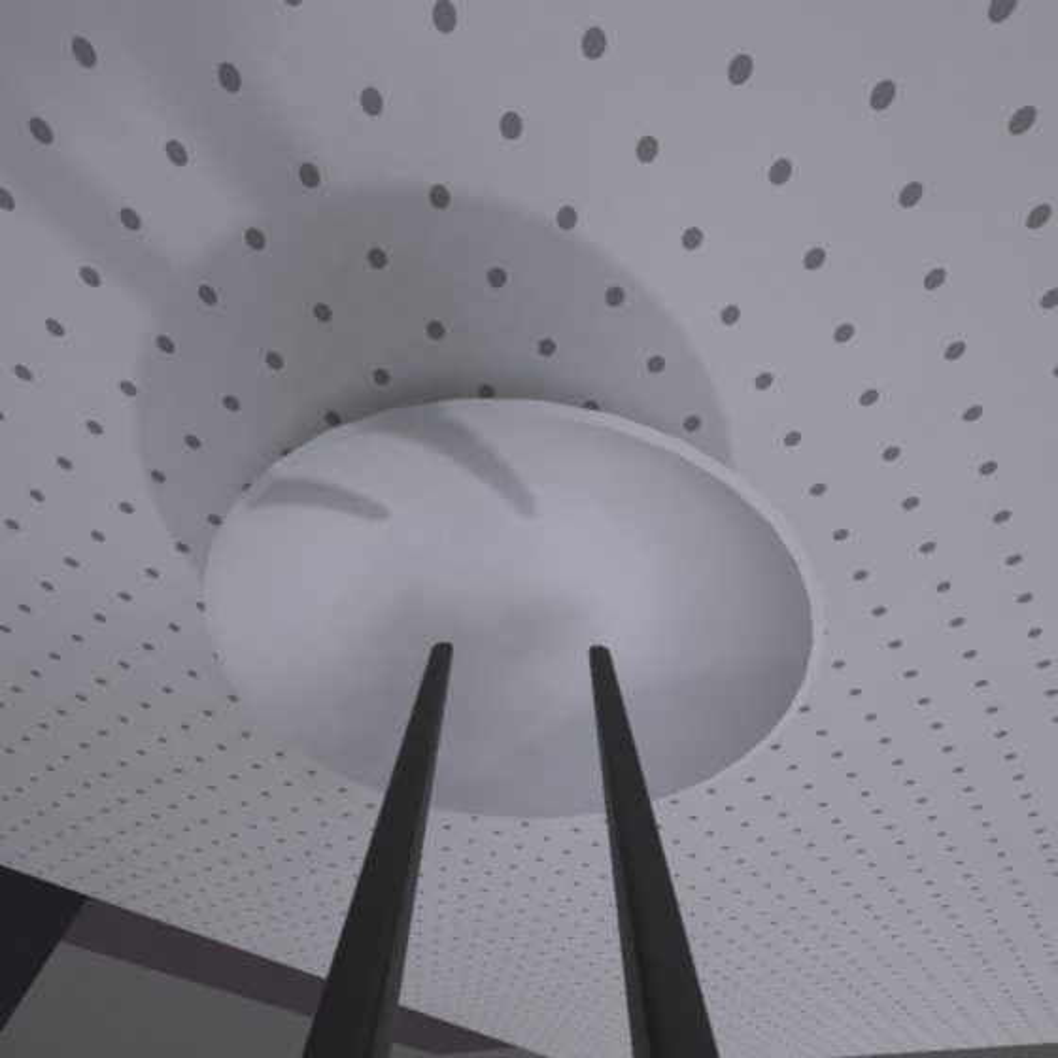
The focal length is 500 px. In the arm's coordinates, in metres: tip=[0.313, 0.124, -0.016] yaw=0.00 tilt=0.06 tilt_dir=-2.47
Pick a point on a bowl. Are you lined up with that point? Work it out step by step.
Bowl: pixel (516, 599)
Spot straight below the gripper: (526, 578)
Offset right in the picture ~ -0.003 m
Offset up in the picture ~ -0.010 m
Picture right, in the arm's axes = (cos(yaw), sin(yaw)) = (cos(0.00), sin(0.00)) = (1.000, 0.000)
Picture up, in the arm's axes = (-sin(yaw), cos(yaw)) = (0.000, 1.000)
Move = offset right * picture right + offset up * picture up = -0.003 * (1.000, 0.000) + (-0.010) * (0.000, 1.000) = (-0.003, -0.010) m
New position = tip + move = (0.313, 0.124) + (-0.003, -0.010) = (0.310, 0.114) m
Distance to move = sqrt((-0.003)**2 + (-0.010)**2) = 0.010 m
Lined up (within 0.02 m)? 0.010 < 0.02, so yes
